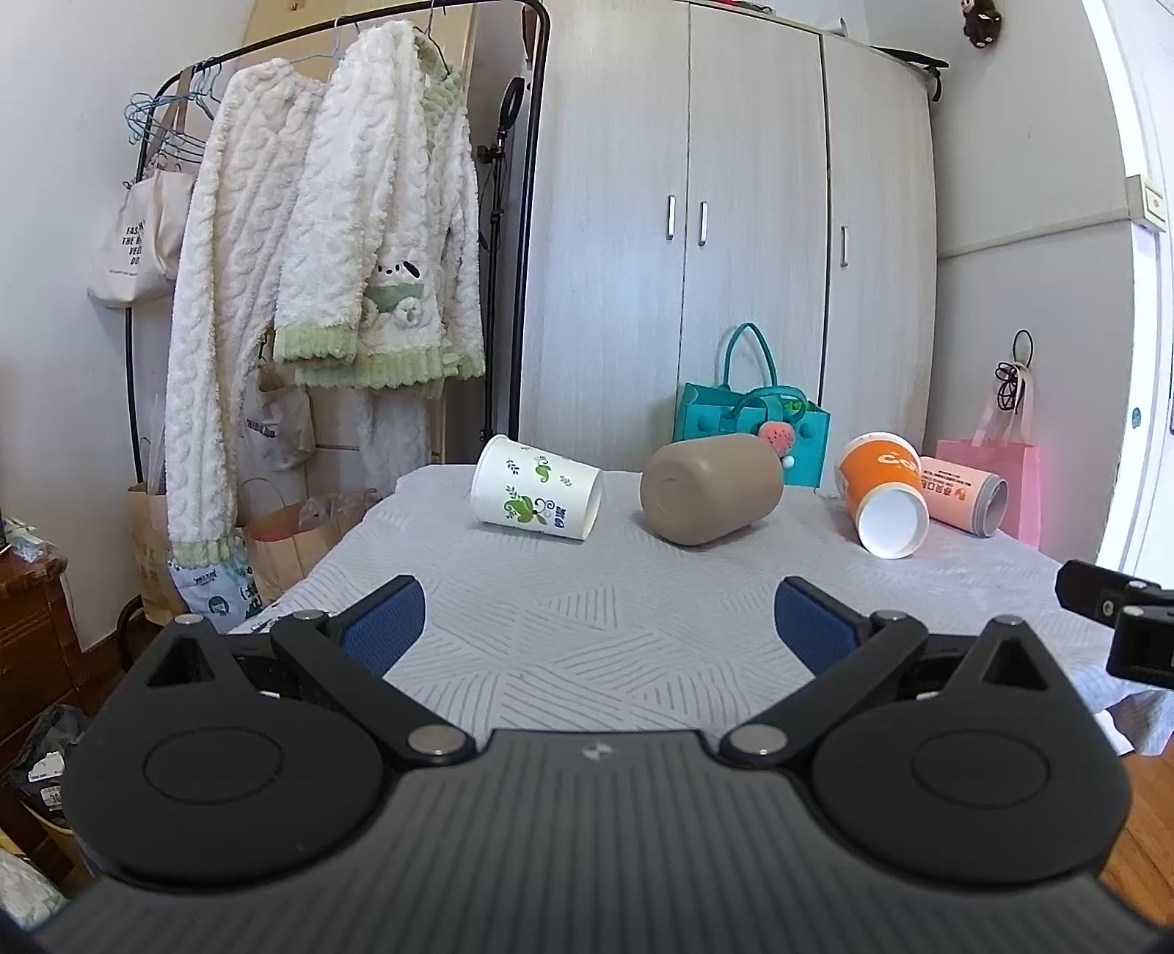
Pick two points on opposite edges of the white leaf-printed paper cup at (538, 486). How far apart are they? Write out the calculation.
True size: about 5.6 cm
Edge pixels: (523, 529), (550, 453)
Apparent size = sqrt((550 - 523)^2 + (529 - 453)^2) = 81 px
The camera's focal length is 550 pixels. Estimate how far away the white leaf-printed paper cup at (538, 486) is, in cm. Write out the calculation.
Distance from the camera = focal length * true size / apparent size = 550 * 5.6 / 81 = 38.0 cm
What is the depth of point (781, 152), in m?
1.059
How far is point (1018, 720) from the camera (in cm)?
4.8
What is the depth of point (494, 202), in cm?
127.5
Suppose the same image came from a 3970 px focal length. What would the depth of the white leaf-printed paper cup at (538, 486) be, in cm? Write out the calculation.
Distance from the camera = focal length * true size / apparent size = 3970 * 5.6 / 81 = 274.5 cm
